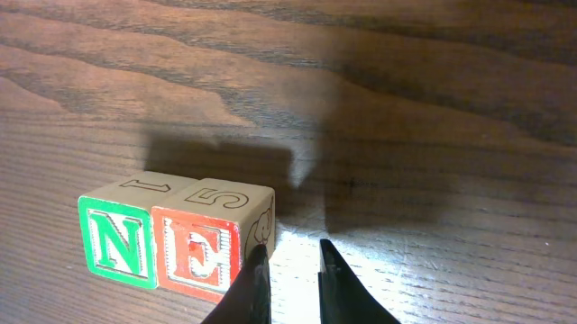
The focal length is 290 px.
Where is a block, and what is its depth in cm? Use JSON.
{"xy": [213, 220], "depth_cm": 8.4}
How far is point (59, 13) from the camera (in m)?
0.118
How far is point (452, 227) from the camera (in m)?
0.094
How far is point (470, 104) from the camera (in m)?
0.084
